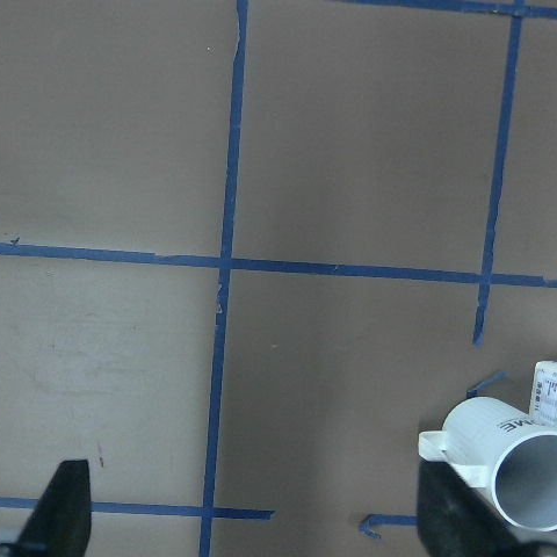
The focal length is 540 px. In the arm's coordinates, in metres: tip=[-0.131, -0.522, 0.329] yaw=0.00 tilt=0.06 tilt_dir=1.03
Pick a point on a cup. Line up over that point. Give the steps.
Cup: at (530, 477)
Spot straight below the gripper: (213, 322)
Gap right in the picture: about 0.275 m
Gap up in the picture: about -0.139 m
Picture right, in the arm's axes = (cos(yaw), sin(yaw)) = (cos(0.00), sin(0.00)) = (1.000, 0.000)
Picture up, in the arm's axes = (-sin(yaw), cos(yaw)) = (0.000, 1.000)
Move = gap right * picture right + gap up * picture up = 0.275 * (1.000, 0.000) + (-0.139) * (0.000, 1.000) = (0.275, -0.139) m
New position = tip + move = (-0.131, -0.522) + (0.275, -0.139) = (0.144, -0.661) m
Length of the move = sqrt(0.275^2 + (-0.139)^2) = 0.308 m
Lined up before moving (within 0.02 m)? 0.308 >= 0.02, so no
